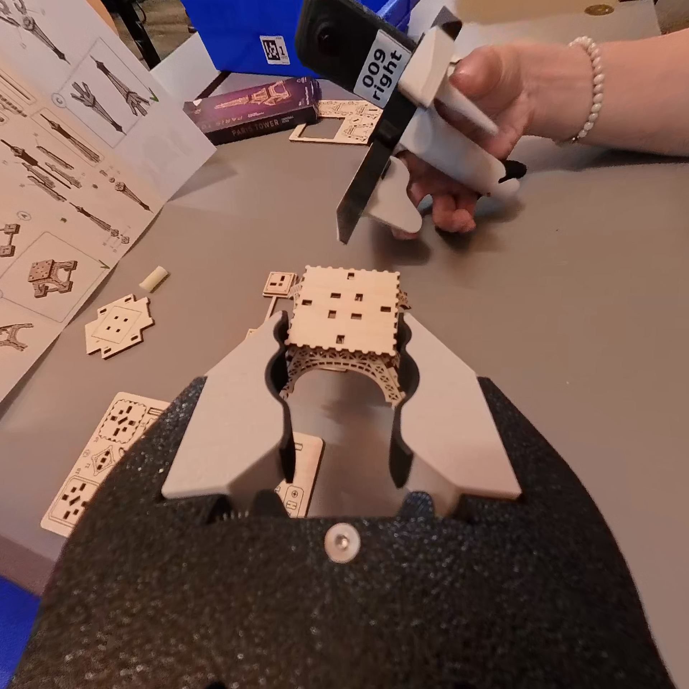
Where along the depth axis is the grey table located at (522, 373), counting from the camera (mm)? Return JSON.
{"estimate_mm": 190}
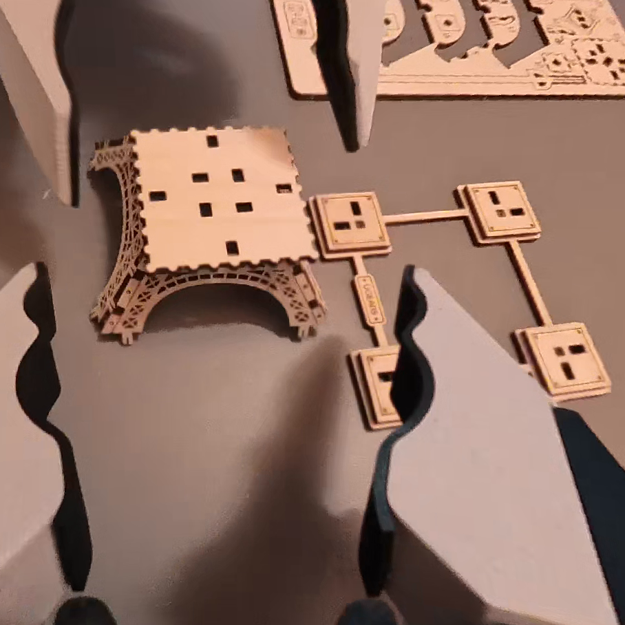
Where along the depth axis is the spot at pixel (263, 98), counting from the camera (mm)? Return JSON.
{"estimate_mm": 217}
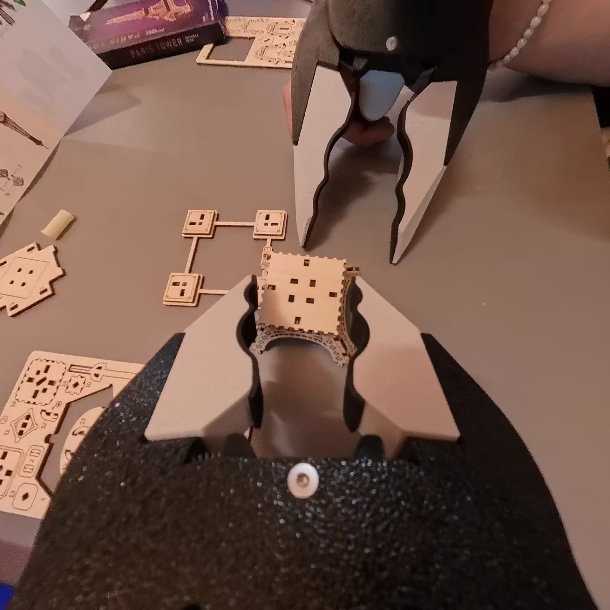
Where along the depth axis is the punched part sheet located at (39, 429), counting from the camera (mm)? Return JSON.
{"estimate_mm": 162}
